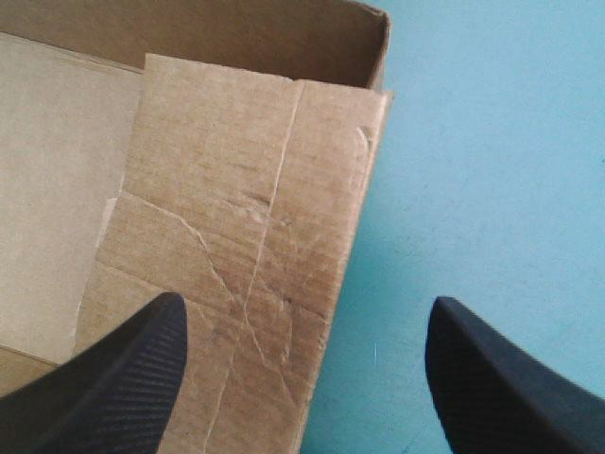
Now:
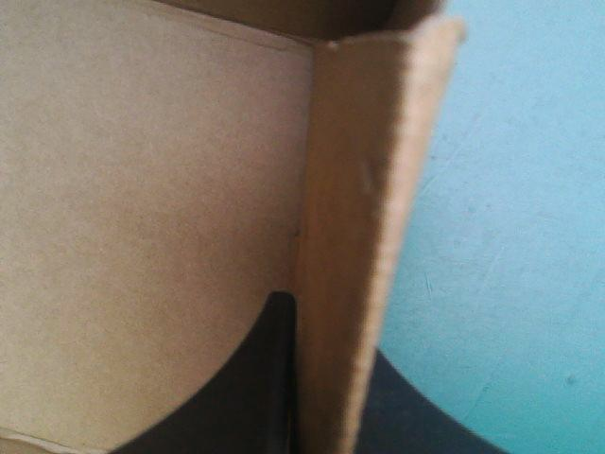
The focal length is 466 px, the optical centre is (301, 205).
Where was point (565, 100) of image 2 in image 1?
[491, 226]
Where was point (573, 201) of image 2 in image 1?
[488, 305]
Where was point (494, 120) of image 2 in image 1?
[436, 230]
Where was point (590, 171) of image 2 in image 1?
[504, 284]
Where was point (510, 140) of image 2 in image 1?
[446, 247]
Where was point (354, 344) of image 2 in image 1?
on the gripper
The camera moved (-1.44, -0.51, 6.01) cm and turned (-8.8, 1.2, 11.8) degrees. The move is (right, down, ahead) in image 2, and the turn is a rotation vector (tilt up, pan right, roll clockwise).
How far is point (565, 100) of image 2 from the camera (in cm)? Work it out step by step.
Same point in image 1: (491, 226)
Lens distortion: small
Corrected for the turn = (491, 226) rotated by (8.8, -1.2, -11.8) degrees = (475, 116)
Disparity in x = 475 − 565 = -90 px
Pixels from centre = 475 − 301 = 174 px
Depth = (focal length × move right − pixels from centre × move ahead) ÷ disparity = (466 × (-1.44) − 174 × 6.01) ÷ (-90) = (-671.04 − 1045.74) ÷ (-90) = -1716.78 ÷ (-90) = 19.1 cm
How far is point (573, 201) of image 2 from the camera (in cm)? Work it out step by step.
Same point in image 1: (488, 305)
Lens distortion: small
Corrected for the turn = (488, 305) rotated by (8.8, -1.2, -11.8) degrees = (483, 194)
Disparity in x = 483 − 573 = -90 px
Pixels from centre = 483 − 301 = 182 px
Depth = (focal length × move right − pixels from centre × move ahead) ÷ disparity = (466 × (-1.44) − 182 × 6.01) ÷ (-90) = (-671.04 − 1093.82) ÷ (-90) = -1764.86 ÷ (-90) = 19.6 cm
